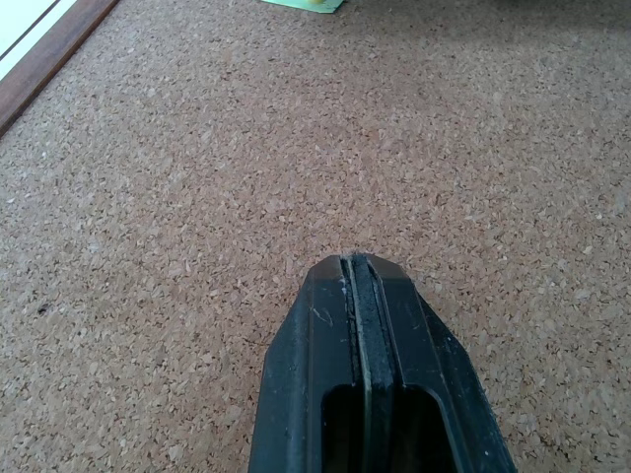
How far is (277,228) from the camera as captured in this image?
0.12m

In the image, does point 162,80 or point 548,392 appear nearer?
point 548,392

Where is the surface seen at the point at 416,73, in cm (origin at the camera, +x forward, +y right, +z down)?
(14.2, 3.7, -6.1)

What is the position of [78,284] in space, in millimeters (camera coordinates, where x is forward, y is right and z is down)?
(111, -69, 13)

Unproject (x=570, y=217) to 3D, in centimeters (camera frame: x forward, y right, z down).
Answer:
(11.0, 7.3, -0.6)

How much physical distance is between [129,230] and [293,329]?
72 millimetres

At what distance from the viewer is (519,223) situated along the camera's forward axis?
11.1 centimetres

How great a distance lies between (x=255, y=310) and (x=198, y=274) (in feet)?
0.07

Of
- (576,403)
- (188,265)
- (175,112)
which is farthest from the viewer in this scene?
(175,112)

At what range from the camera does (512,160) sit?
121 millimetres

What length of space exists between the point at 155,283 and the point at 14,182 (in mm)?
70

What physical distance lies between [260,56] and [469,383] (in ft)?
0.46

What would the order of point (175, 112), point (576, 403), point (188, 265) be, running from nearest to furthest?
point (576, 403) → point (188, 265) → point (175, 112)

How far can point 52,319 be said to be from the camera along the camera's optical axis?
107 millimetres

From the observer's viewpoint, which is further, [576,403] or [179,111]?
[179,111]

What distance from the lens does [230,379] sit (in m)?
0.10

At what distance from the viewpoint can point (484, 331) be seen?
97mm

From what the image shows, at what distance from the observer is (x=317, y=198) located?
12.0 centimetres

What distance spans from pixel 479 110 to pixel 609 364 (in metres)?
0.09

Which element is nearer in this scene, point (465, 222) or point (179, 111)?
point (465, 222)

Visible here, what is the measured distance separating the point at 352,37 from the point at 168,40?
7.8 cm

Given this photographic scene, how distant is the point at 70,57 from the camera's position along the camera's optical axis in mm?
166

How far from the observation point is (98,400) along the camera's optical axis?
0.10 m
